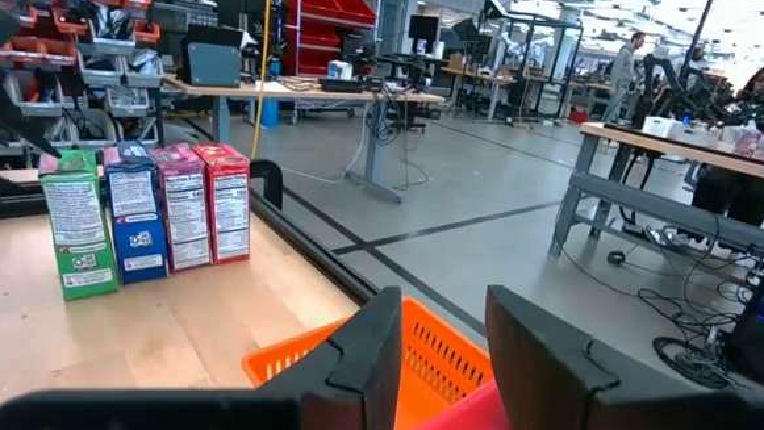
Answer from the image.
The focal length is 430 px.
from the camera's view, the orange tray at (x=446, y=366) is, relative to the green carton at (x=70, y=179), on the right.
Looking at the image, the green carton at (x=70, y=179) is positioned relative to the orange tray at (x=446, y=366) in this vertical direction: up.
